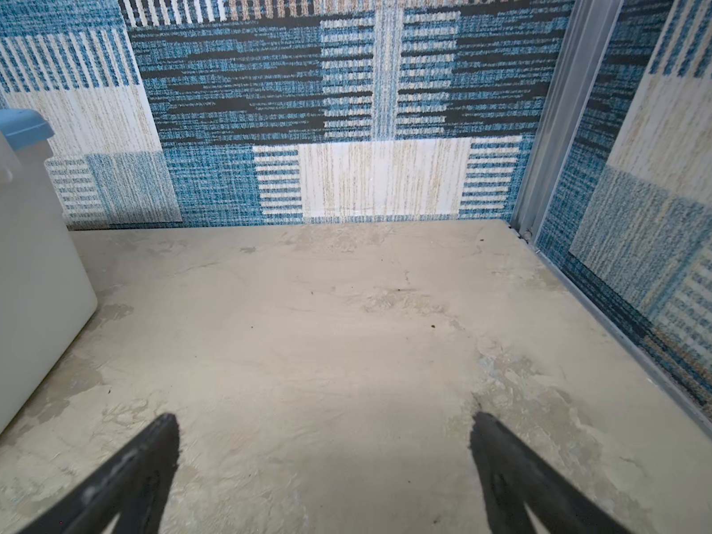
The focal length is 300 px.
[request] Depth of the spot at pixel 212,74 from the viewer?
[reply] 15.4 inches
[request] How far away does the spot at pixel 409,294 sit from the point where this was shot?
[reply] 13.0 inches
[request] camera to the spot at pixel 628,467 distance pls
[reply] 8.2 inches
[request] Give me the range from the camera to the spot at pixel 564,410.
[reply] 9.3 inches
